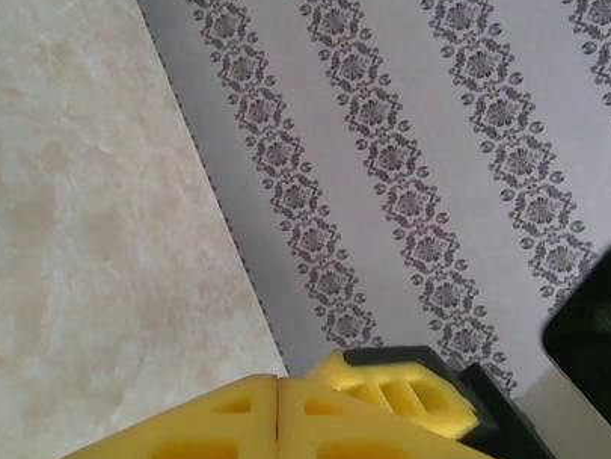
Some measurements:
Work out how far the surface at (317, 447) is from the camera's viewpoint. In metres, please. Round it.
0.07 m
What's the camera depth reading for the surface at (180, 2), in metres? Round it.
0.76 m
The surface at (225, 213) and the surface at (598, 141): which one is nearer to the camera?
the surface at (598, 141)
camera to the surface at (92, 402) distance pls
In metres, please. Round it.
0.43 m
